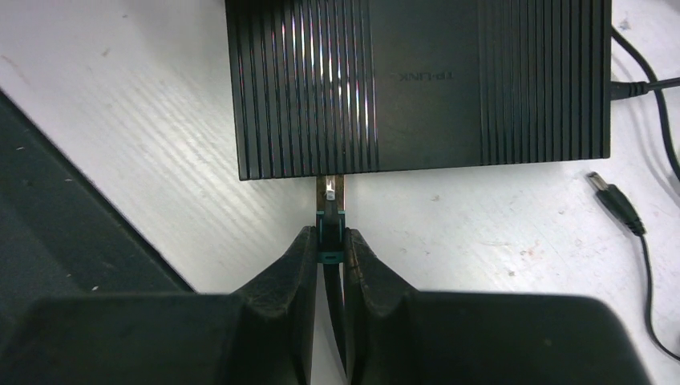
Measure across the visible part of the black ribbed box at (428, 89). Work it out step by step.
Real span: about 14.2 cm
Opposite edges: (232, 89), (609, 89)
Apparent span = 609 - 232 = 377 px
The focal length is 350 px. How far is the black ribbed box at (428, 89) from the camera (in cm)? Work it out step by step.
Distance from the camera = focal length * real span / apparent span = 350 * 14.2 / 377 = 13.2 cm
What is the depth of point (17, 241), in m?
0.146
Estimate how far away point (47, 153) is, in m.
0.144
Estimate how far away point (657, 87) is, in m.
0.151
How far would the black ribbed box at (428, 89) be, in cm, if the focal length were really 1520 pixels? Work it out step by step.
Distance from the camera = focal length * real span / apparent span = 1520 * 14.2 / 377 = 57.3 cm
